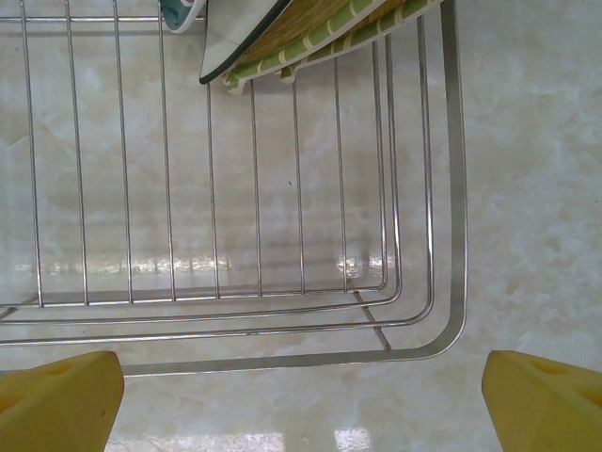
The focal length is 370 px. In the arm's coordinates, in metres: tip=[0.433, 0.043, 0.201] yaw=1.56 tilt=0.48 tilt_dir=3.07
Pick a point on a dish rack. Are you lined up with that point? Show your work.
Dish rack: at (270, 292)
Spot straight below the gripper: (294, 282)
Gap right in the image ~ -0.018 m
Gap up in the image ~ -0.007 m
Image right, in the arm's axes = (cos(yaw), sin(yaw)) = (cos(1.56), sin(1.56)) = (0.011, 1.000)
Image up, in the arm's axes = (-sin(yaw), cos(yaw)) = (-1.000, 0.011)
Move = gap right * image right + gap up * image up = -0.018 * (0.011, 1.000) + (-0.007) * (-1.000, 0.011) = (0.007, -0.018) m
Goal = tip + move = (0.433, 0.043) + (0.007, -0.018) = (0.440, 0.025) m
Distance to move = sqrt(0.007**2 + (-0.018)**2) = 0.019 m
Lined up (within 0.02 m)? 0.019 < 0.02, so yes
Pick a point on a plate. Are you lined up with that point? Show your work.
Plate: at (237, 23)
Spot straight below the gripper: (294, 282)
Gap right in the image ~ -0.031 m
Gap up in the image ~ 0.153 m
Image right, in the arm's axes = (cos(yaw), sin(yaw)) = (cos(1.56), sin(1.56)) = (0.011, 1.000)
Image up, in the arm's axes = (-sin(yaw), cos(yaw)) = (-1.000, 0.011)
Move = gap right * image right + gap up * image up = -0.031 * (0.011, 1.000) + 0.153 * (-1.000, 0.011) = (-0.153, -0.029) m
Goal = tip + move = (0.433, 0.043) + (-0.153, -0.029) = (0.280, 0.014) m
Distance to move = sqrt((-0.153)**2 + (-0.029)**2) = 0.156 m
Lined up (within 0.02 m)? 0.156 >= 0.02, so no
